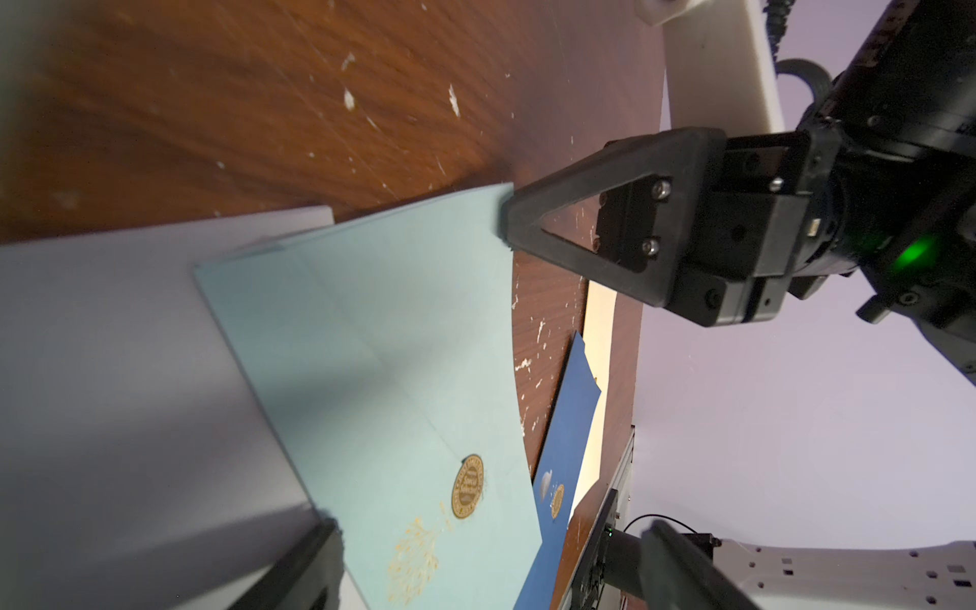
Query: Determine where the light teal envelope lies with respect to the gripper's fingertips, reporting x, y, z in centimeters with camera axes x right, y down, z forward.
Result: [-3.3, -4.7, 1.0]
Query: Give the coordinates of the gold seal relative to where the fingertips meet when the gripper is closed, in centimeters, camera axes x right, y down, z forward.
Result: [-0.9, 1.6, 6.2]
